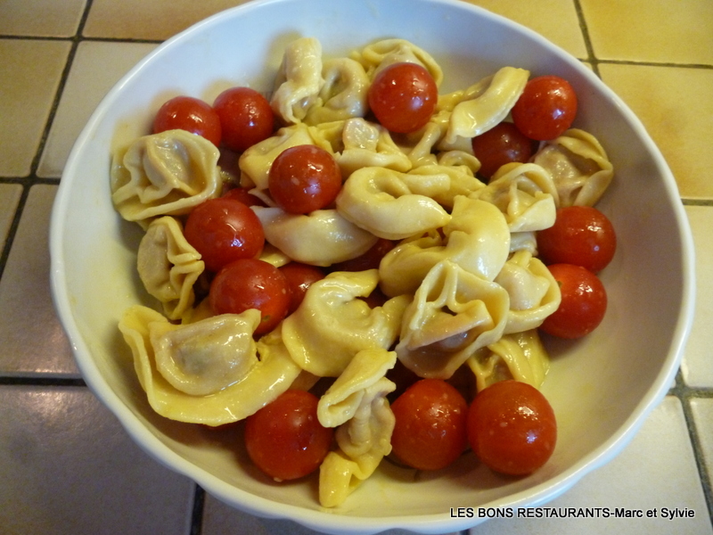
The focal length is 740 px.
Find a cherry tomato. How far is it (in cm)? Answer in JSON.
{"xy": [512, 427], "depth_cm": 22.2}
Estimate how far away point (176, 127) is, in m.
0.278
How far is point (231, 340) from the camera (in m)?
0.236
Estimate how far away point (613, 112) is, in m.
0.283
